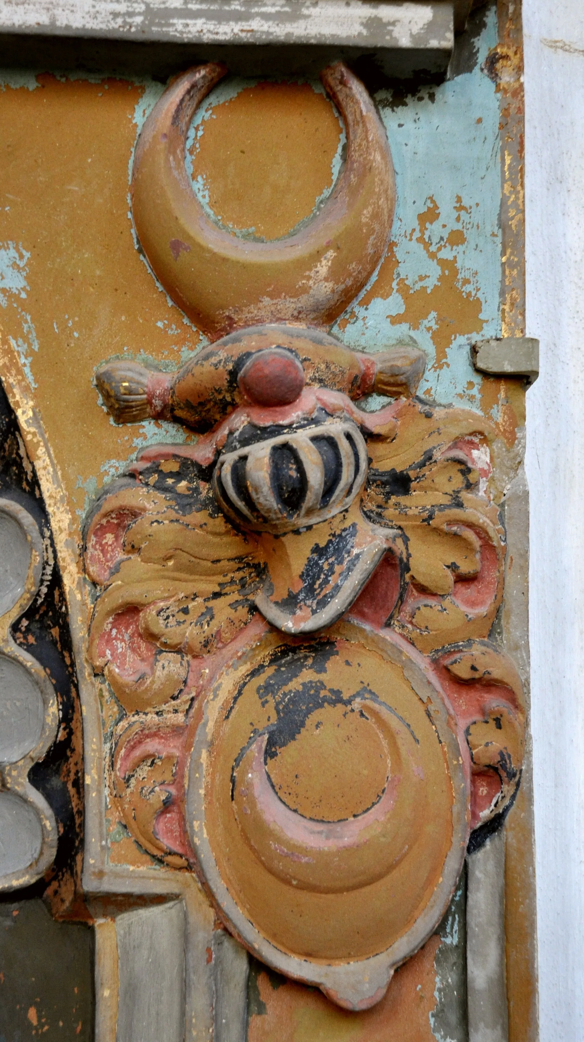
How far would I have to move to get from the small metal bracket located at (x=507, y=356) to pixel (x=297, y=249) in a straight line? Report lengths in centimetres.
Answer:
17.3
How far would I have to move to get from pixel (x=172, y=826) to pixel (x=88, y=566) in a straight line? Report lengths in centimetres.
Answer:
19.5
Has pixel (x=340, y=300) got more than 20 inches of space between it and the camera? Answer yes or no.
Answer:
yes
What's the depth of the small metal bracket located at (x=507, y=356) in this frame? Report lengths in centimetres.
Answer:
93.8
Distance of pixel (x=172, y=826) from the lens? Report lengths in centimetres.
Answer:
90.8
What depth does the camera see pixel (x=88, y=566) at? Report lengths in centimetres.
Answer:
92.3
